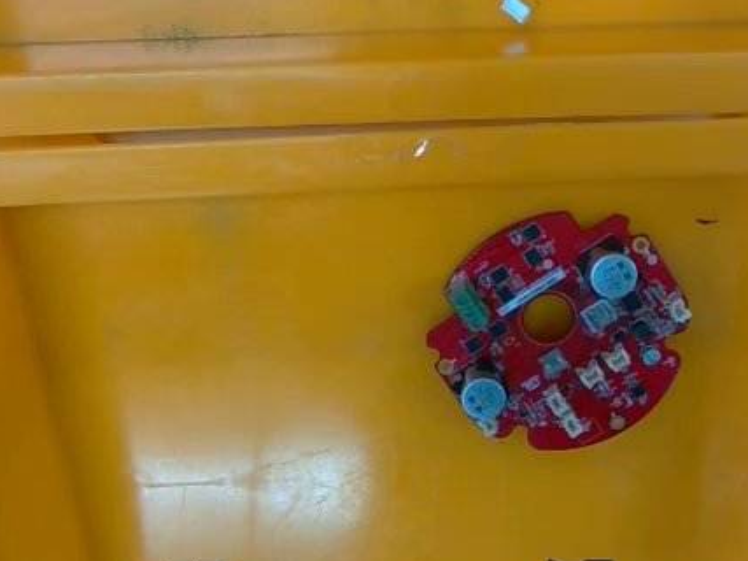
- gripper aperture needed for the circuit board @ (554, 330)? Use millimetres. Digits only.
= 89
